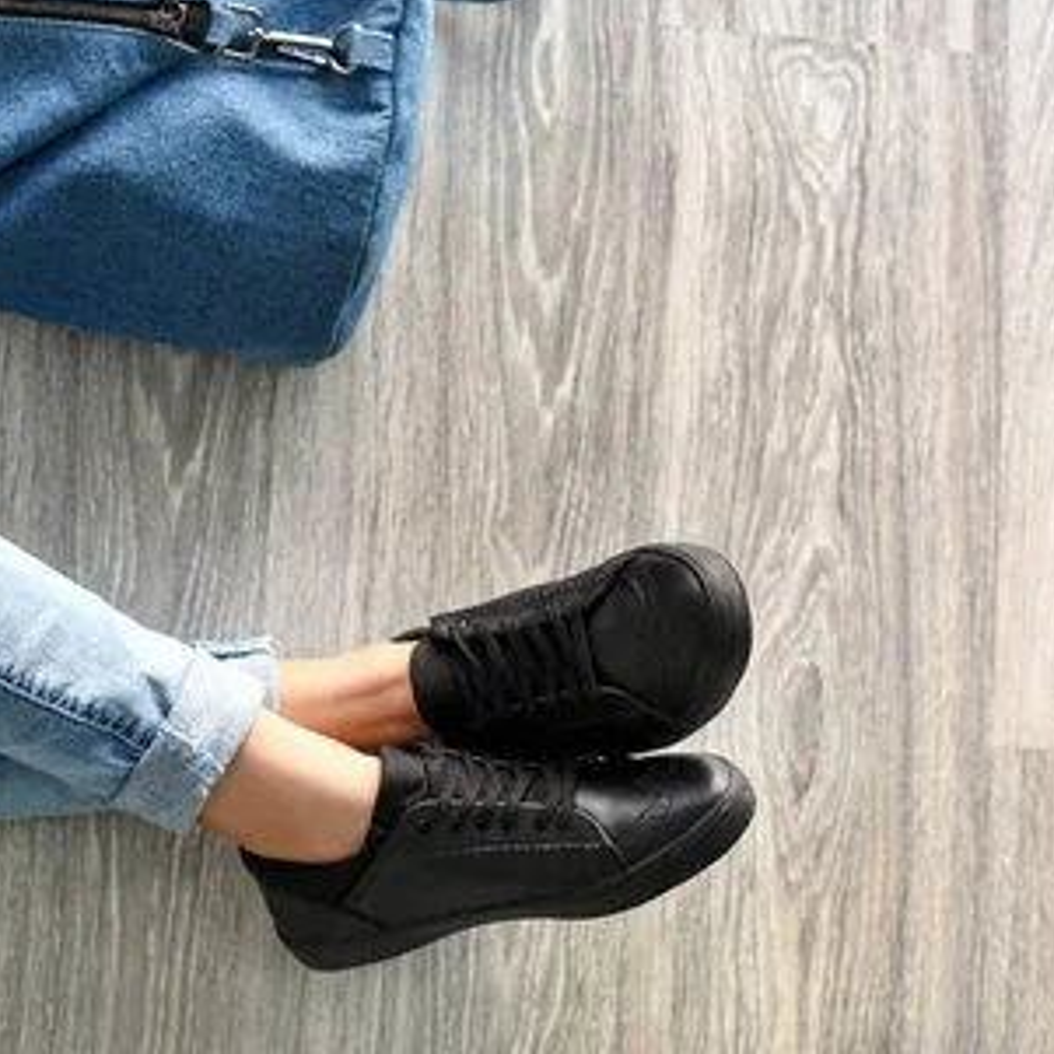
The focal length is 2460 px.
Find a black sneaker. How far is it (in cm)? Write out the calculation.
Position in the image: (505, 849)
Endpoints: (267, 901), (754, 793)
Size in pixels = sqrt((754 - 267)^2 + (901 - 793)^2) = 499 px
Actual size ≈ 25.5 cm
Distance from the camera = focal length * actual size / size in pixels = 2460 * 25.5 / 499 = 125.7 cm
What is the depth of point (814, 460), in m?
1.403
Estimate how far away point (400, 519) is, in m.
1.384
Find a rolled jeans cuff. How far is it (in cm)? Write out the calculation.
Position in the image: (201, 733)
Endpoints: (145, 817), (260, 642)
Size in pixels = sqrt((260 - 145)^2 + (817 - 642)^2) = 209 px
Actual size ≈ 10.4 cm
Distance from the camera = focal length * actual size / size in pixels = 2460 * 10.4 / 209 = 122.4 cm
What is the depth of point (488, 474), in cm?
138.8
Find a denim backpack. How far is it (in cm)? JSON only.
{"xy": [78, 36], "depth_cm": 125.5}
